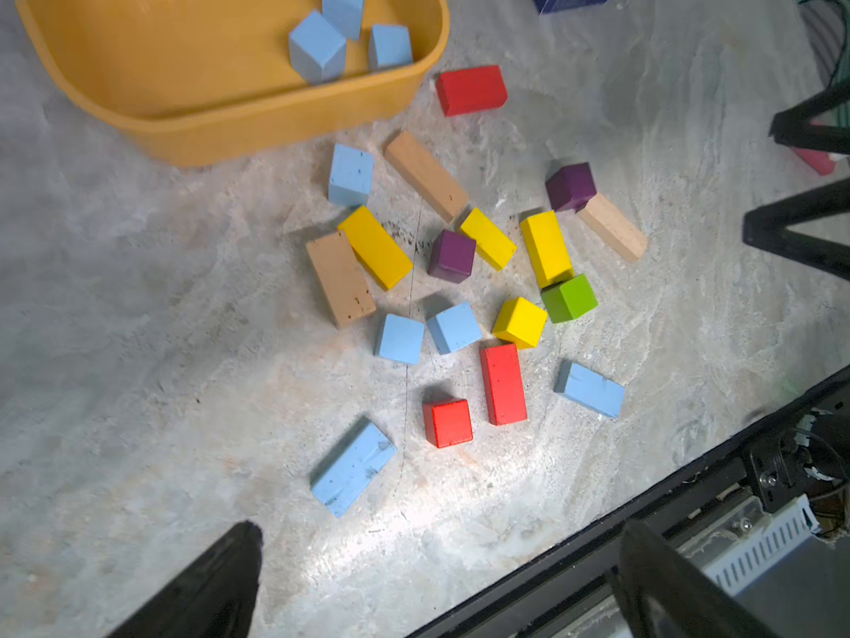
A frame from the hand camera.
As seen in the photo, from the gripper the glossy yellow plastic tub seen at (178, 70) is off to the left.
Taking the blue cube seen at (318, 43) as reference, the glossy yellow plastic tub seen at (178, 70) appears on the left side in the photo.
If the robot picked up the glossy yellow plastic tub seen at (178, 70), it would carry it to the blue block seen at (368, 454) by moving it to the right in the frame.
